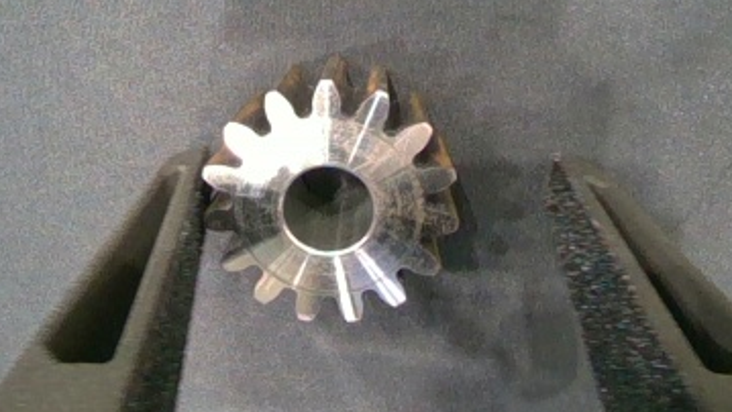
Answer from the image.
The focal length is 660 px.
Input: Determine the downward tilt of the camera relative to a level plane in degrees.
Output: About 69°.
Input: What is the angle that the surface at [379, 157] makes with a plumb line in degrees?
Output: About 77°.
